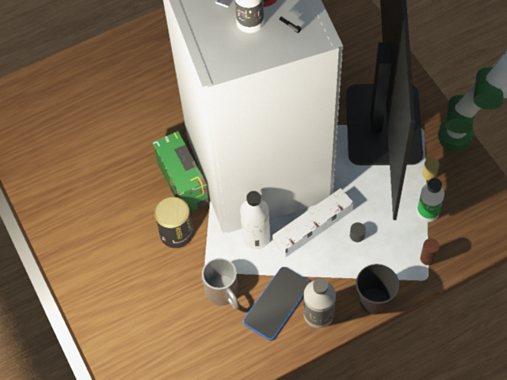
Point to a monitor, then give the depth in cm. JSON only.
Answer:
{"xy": [398, 101], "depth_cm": 203.2}

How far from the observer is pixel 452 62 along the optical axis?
10.642 ft

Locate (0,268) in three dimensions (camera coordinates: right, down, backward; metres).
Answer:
(-0.725, 0.226, -2.954)

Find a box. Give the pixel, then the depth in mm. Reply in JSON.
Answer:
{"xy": [313, 222], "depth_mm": 2240}

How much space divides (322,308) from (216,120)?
0.461m

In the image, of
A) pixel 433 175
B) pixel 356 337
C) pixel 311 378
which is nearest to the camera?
pixel 356 337

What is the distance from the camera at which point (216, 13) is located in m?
1.862

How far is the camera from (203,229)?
2.288 meters

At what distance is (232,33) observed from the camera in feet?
6.032

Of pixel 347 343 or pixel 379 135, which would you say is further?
pixel 379 135

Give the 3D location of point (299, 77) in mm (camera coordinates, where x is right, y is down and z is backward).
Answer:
(83, -201, -1853)

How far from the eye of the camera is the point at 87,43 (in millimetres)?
2548

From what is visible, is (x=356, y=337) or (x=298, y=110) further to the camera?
(x=356, y=337)

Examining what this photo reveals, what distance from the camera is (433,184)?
2176mm

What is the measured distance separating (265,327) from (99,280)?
14.91 inches

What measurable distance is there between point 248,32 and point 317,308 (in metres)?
0.587

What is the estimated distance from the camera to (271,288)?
2.204 metres

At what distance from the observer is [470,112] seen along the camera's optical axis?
7.334 feet

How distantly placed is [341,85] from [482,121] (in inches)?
32.81
